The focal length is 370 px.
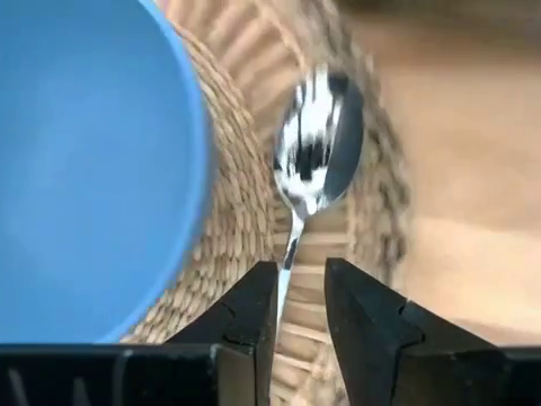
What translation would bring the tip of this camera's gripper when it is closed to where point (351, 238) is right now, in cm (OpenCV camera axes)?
(2.8, -0.2, 6.4)

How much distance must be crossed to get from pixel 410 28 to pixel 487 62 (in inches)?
1.54

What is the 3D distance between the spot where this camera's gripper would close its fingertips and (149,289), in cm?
4.8

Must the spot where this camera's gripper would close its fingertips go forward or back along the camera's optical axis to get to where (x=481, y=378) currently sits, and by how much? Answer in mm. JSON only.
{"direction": "back", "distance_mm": 66}

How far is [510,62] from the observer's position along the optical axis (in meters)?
0.170

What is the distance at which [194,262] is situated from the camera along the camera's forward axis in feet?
0.617

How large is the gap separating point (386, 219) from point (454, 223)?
0.105 feet

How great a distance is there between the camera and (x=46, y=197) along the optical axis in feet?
0.587

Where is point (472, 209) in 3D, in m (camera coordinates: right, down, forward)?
(0.093, 0.003, 0.169)

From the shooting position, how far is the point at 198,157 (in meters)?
0.111

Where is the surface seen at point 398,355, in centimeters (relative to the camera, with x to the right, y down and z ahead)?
(2.2, 2.6, 6.2)

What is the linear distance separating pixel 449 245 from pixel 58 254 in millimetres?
184

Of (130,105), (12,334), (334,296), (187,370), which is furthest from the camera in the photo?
(130,105)

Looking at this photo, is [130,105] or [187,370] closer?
[187,370]

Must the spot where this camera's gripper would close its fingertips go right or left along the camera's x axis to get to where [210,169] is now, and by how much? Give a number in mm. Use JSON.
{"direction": "left", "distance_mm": 29}

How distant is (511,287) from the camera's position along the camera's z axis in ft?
0.538

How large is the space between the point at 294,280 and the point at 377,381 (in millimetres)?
106

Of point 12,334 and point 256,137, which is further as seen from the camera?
point 256,137

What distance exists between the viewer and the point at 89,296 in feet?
0.503

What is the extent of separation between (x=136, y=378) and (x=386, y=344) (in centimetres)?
4.7

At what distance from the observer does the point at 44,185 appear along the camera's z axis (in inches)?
7.06

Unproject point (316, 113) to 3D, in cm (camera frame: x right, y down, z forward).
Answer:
(2.0, -3.9, 16.0)

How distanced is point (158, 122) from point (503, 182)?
0.157 meters

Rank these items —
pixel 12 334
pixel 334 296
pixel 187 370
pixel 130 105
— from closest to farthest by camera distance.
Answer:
pixel 187 370
pixel 334 296
pixel 12 334
pixel 130 105

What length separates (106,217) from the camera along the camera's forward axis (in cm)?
17.4

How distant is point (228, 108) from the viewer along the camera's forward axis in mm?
188

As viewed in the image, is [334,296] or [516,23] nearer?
[334,296]
